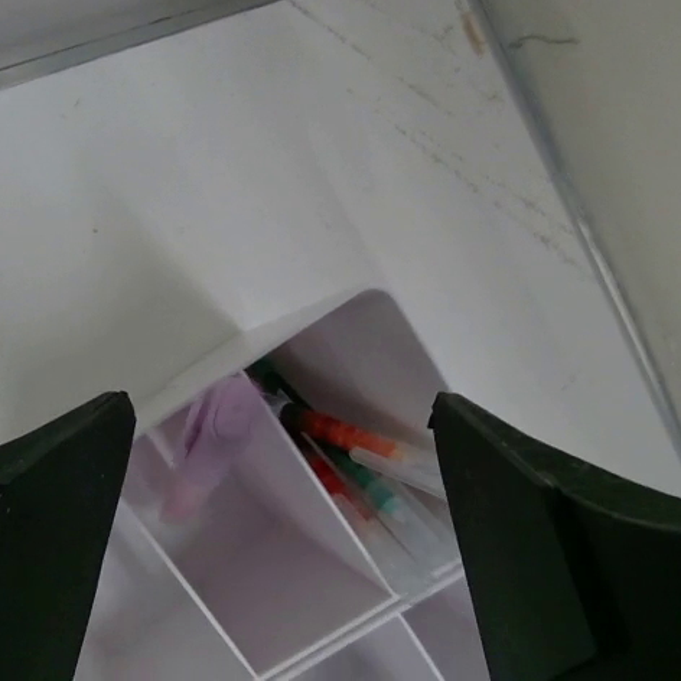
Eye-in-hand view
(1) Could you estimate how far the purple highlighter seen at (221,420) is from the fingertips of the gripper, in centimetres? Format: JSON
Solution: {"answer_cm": 6.8}
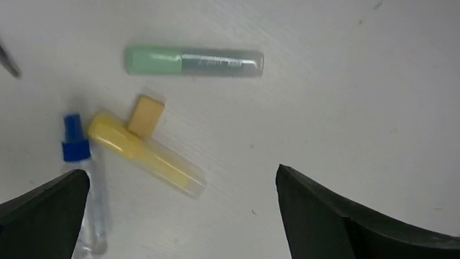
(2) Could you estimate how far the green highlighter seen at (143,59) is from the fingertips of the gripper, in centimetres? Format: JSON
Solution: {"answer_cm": 15.1}
